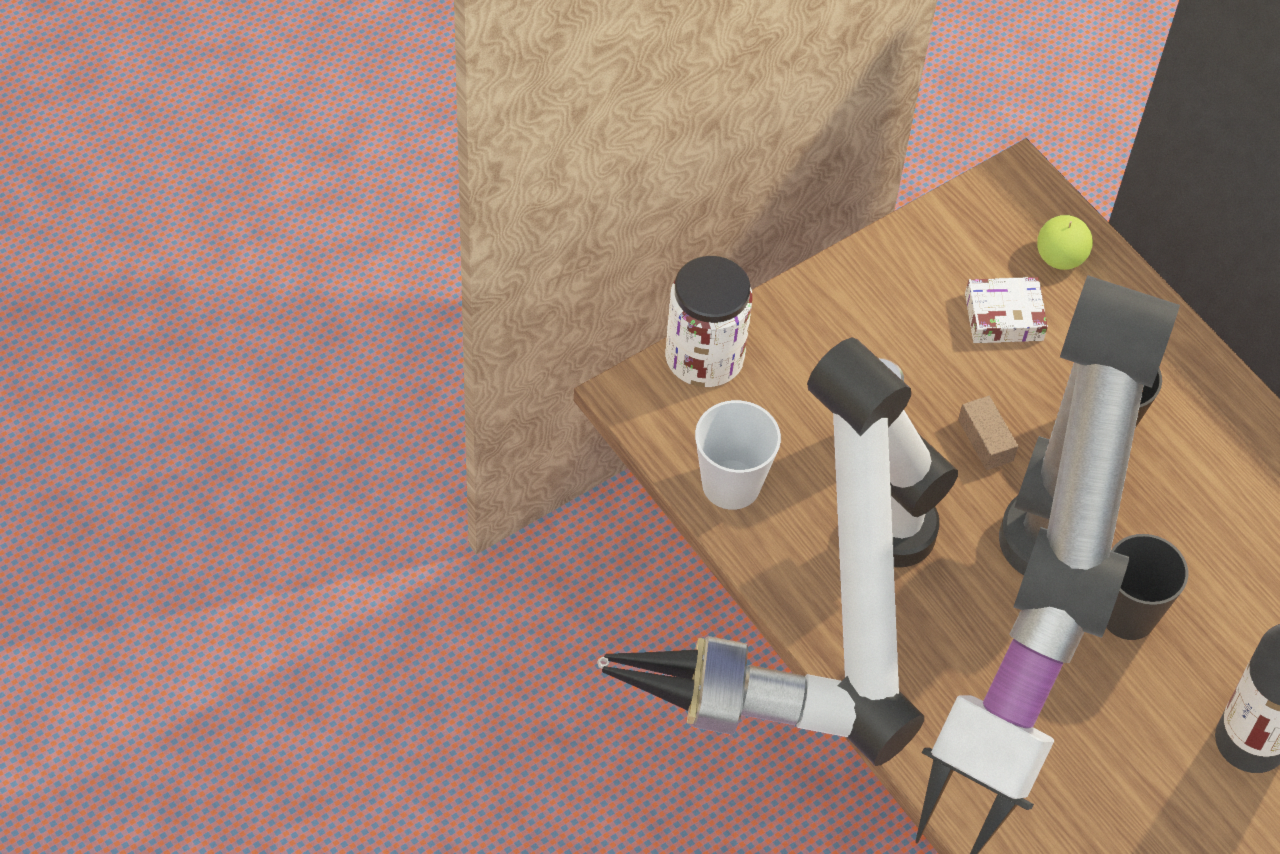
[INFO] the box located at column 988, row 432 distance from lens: 2.86 m
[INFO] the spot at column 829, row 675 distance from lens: 2.73 m
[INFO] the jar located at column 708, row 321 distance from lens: 2.81 m
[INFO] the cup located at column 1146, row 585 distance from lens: 2.78 m
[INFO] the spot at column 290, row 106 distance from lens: 3.95 m
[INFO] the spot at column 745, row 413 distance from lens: 2.80 m
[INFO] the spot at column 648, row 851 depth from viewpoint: 3.31 m
